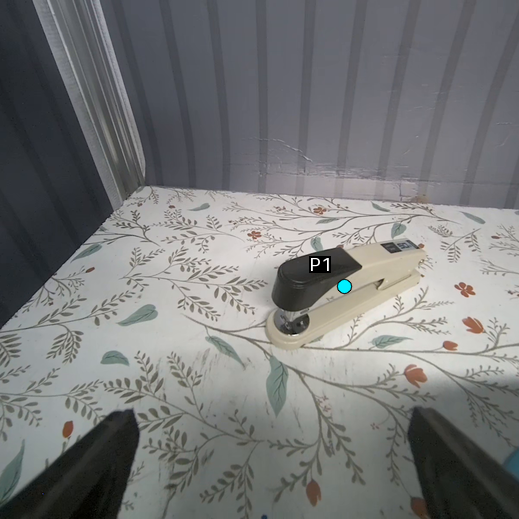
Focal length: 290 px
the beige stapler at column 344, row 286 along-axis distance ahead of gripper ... 12.4 cm
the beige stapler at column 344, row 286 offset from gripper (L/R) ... 5.7 cm right
